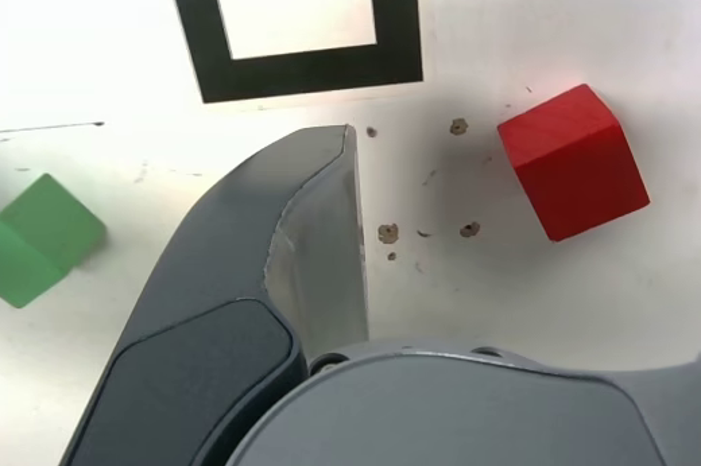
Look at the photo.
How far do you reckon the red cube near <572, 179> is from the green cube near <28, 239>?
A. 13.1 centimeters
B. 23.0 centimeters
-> B. 23.0 centimeters
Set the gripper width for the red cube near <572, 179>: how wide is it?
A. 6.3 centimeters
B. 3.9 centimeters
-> B. 3.9 centimeters
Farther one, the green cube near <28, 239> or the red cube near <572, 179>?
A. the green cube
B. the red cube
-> A. the green cube
